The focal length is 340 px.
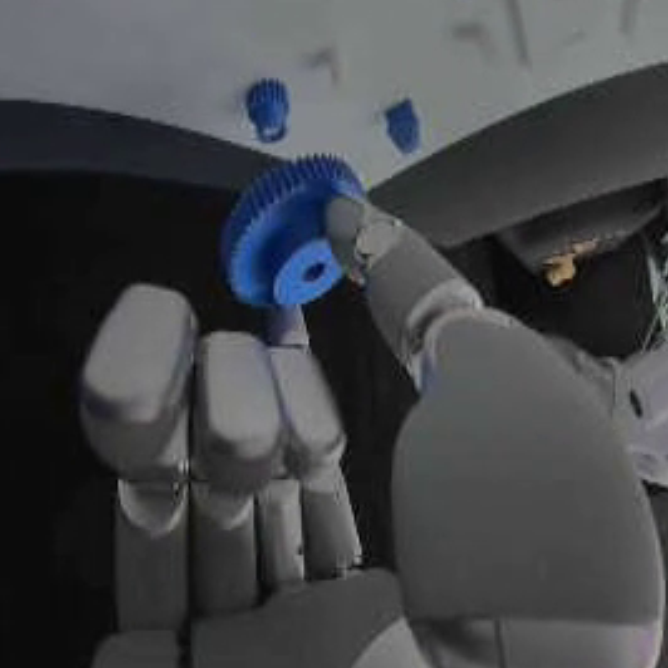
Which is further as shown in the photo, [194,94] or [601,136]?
[601,136]

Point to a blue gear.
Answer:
[290, 229]

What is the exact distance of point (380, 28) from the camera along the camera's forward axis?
0.136 m

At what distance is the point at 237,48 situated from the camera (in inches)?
5.11

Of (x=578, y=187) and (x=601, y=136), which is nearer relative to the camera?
(x=601, y=136)

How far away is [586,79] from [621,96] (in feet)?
0.258

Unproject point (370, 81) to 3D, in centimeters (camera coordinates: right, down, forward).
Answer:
(1.8, -11.3, 17.1)

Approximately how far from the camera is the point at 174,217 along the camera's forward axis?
0.615m

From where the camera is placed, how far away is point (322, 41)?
13.8cm

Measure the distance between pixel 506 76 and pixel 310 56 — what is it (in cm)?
12.5

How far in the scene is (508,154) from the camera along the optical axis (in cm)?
30.5

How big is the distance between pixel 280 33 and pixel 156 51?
5.2cm

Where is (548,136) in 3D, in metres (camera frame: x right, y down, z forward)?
(0.204, -0.160, 0.271)

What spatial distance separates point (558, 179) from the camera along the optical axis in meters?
0.390

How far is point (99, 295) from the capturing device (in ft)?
1.588

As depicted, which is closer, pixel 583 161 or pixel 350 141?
pixel 350 141

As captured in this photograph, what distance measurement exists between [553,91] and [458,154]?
0.358 ft

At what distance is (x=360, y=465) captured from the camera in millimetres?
966
